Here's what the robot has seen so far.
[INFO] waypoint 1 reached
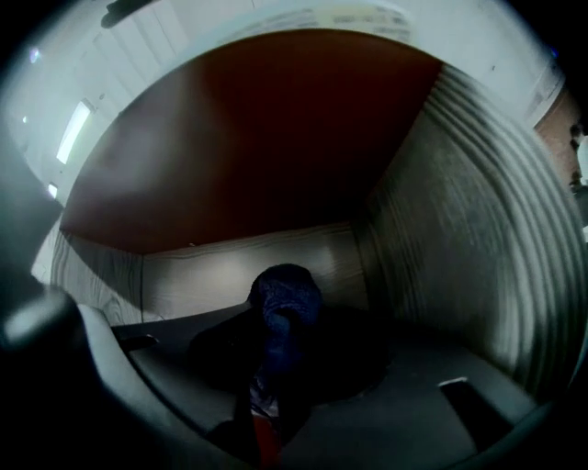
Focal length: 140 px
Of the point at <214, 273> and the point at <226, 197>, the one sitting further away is the point at <214, 273>.
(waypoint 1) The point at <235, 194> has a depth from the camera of 3.0 in.
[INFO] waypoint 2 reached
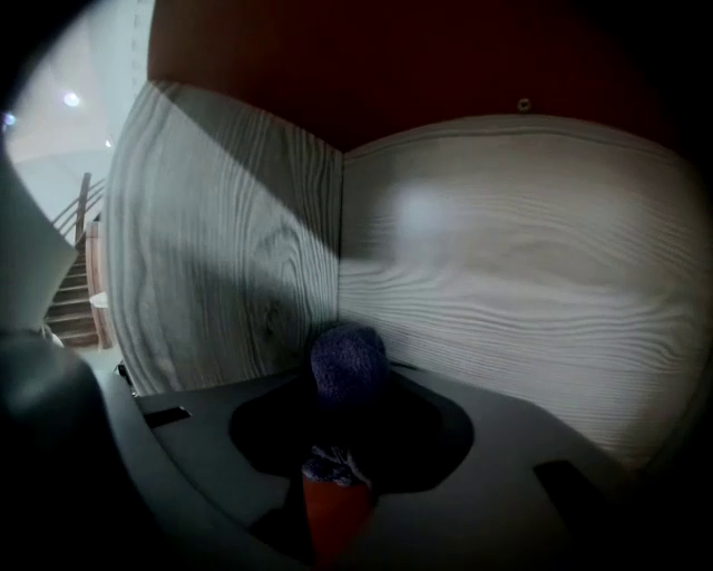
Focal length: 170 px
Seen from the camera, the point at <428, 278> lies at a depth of 3.5 in.
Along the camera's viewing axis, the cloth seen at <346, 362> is 3.1 in out.
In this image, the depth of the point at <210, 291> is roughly 2.5 in.
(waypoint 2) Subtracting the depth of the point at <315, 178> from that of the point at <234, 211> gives -1.3 in.
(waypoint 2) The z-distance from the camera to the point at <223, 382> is 2.7 in.
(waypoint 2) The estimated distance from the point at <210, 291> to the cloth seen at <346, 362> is 2.9 in.
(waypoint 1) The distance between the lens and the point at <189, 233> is 4.4 in.
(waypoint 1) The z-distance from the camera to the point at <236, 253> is 5.4 in.
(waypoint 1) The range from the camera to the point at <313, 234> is 5.3 in.
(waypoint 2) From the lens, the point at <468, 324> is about 3.0 in away.
